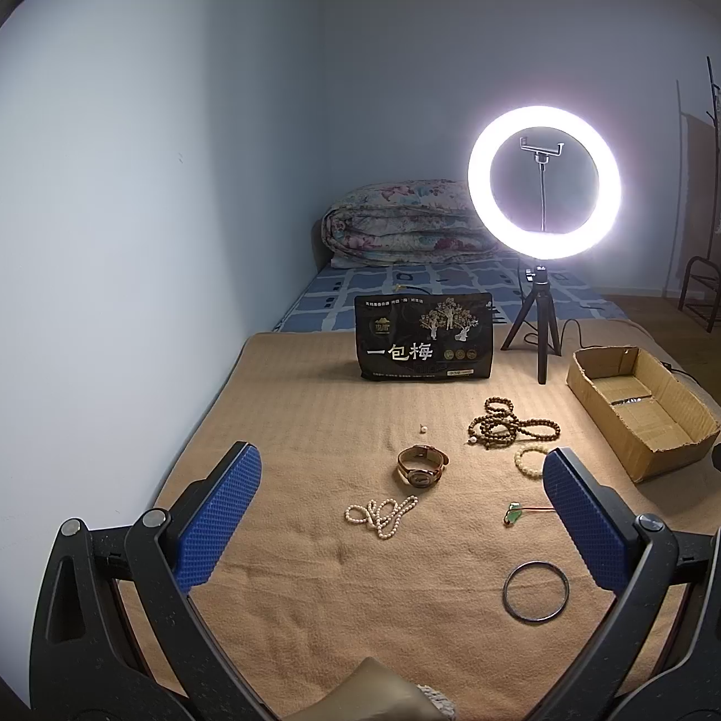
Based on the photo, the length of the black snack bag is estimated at 23.3 cm.
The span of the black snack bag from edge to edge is 14.6 cm.
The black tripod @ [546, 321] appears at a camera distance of 57.0 cm.
